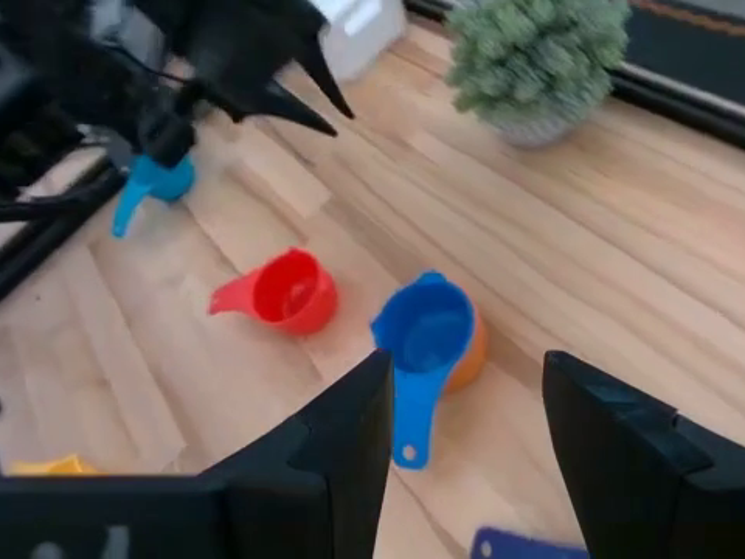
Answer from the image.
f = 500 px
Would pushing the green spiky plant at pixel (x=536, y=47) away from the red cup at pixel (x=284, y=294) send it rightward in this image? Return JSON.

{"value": "yes"}

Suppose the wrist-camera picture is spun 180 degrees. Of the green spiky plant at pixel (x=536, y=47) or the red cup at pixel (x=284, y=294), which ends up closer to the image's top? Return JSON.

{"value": "the red cup"}

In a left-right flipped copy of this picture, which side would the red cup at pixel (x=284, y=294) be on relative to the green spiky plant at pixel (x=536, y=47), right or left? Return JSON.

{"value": "right"}

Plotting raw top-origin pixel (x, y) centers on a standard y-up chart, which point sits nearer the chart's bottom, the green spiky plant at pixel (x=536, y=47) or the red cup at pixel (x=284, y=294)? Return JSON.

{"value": "the green spiky plant"}

